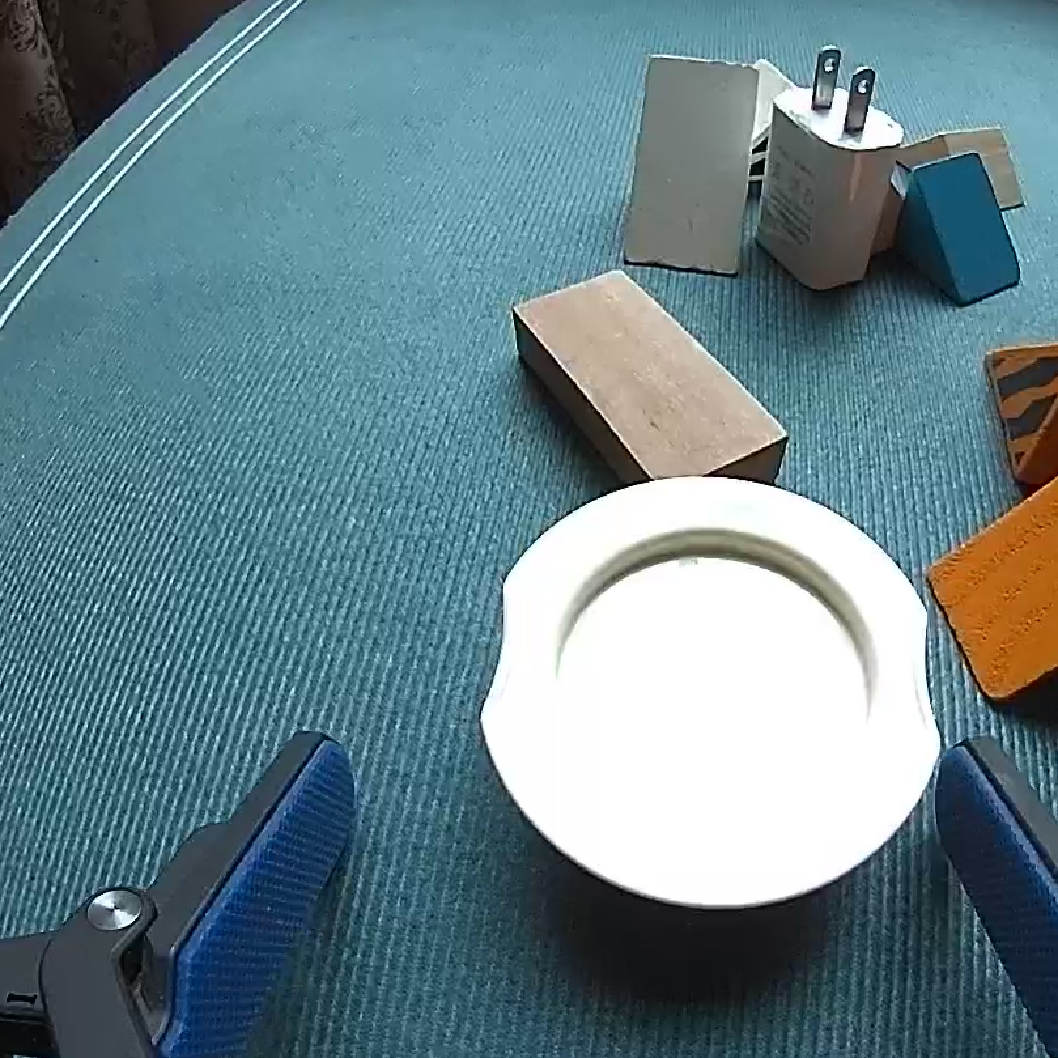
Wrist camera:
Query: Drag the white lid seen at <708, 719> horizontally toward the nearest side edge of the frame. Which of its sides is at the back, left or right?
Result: left
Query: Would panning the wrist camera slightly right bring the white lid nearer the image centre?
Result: yes
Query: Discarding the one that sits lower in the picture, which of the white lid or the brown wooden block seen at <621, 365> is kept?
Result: the brown wooden block
